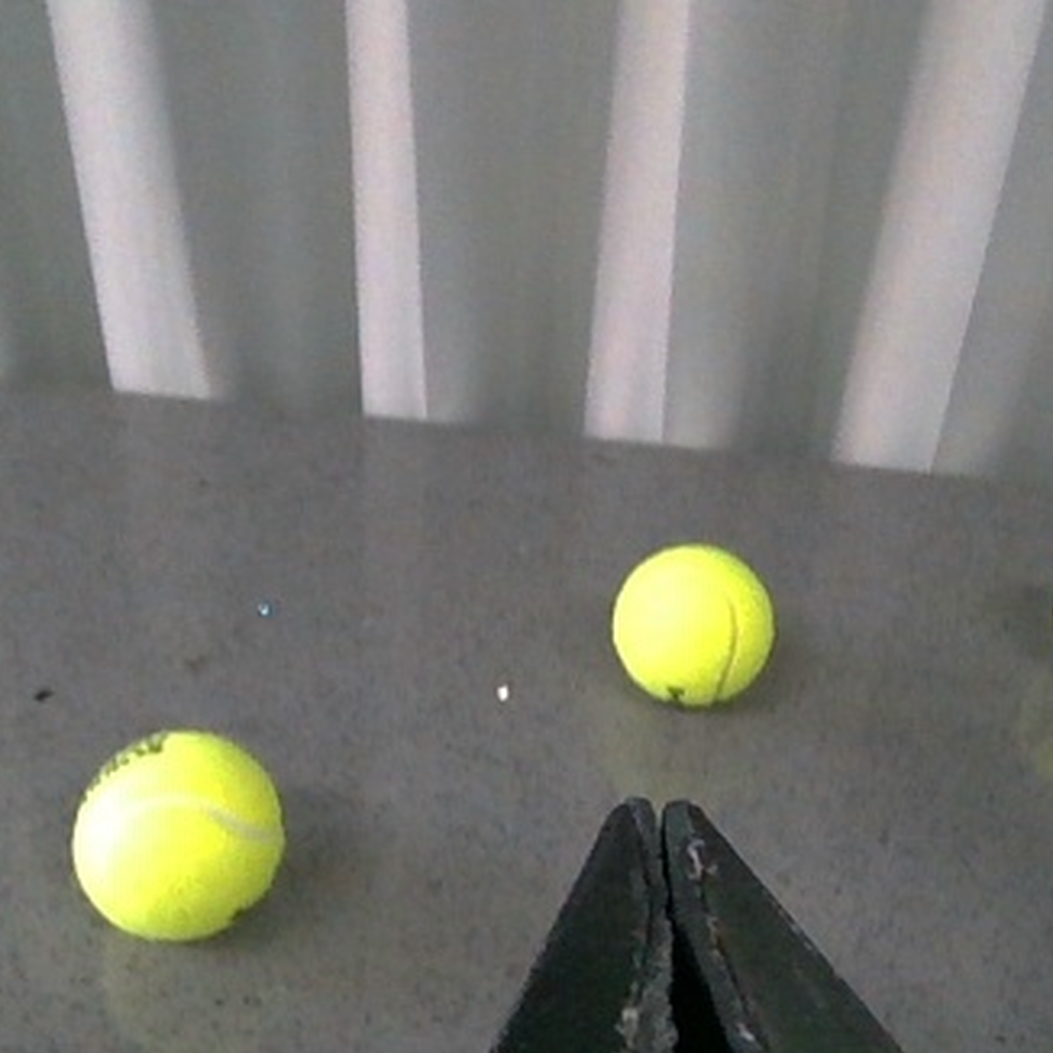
Let's figure out how wide the tennis ball at (179, 825) is. A rough figure will do. Say it as you would aloud.
sixty-five millimetres
